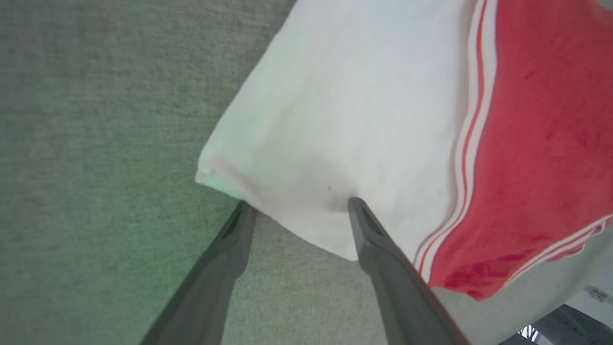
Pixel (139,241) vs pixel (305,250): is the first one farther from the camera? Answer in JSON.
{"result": false}
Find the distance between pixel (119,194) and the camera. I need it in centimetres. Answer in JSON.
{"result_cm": 9.2}
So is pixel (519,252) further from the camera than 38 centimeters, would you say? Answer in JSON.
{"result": false}
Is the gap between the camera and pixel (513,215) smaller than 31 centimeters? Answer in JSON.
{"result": true}
